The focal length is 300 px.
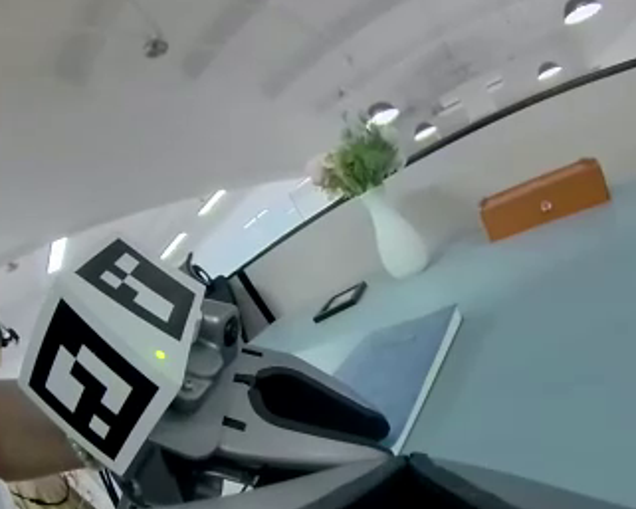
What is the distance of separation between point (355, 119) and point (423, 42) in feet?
16.30

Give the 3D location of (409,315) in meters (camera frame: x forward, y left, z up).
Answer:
(0.401, -0.126, -0.086)

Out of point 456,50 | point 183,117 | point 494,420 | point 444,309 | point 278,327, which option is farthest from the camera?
point 456,50

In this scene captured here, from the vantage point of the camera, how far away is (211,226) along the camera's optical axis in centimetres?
575.5

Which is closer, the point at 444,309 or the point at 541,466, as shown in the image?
the point at 541,466

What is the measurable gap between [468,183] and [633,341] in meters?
0.66

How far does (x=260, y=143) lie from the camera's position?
3961 mm

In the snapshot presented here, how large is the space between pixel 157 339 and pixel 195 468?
64 millimetres

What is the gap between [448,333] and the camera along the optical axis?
26.8 cm

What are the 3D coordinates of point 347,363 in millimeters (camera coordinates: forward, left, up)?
(342, -31, -129)

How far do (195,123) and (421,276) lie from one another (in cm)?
357.2

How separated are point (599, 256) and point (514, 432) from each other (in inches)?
9.77

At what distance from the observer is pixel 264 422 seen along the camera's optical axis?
141mm

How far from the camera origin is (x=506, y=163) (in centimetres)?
63.7

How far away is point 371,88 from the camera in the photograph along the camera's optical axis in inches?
183.86

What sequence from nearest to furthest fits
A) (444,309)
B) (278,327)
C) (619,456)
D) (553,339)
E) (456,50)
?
(619,456) → (553,339) → (444,309) → (278,327) → (456,50)

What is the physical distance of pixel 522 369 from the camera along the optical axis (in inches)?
6.53

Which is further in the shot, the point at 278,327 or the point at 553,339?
the point at 278,327

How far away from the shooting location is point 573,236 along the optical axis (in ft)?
1.05

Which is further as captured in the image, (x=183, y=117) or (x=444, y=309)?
(x=183, y=117)

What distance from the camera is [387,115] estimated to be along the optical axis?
3.86 m

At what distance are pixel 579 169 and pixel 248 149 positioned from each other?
3.83 meters

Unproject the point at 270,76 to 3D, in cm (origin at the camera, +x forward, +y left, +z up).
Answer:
(393.9, 71.9, 235.5)
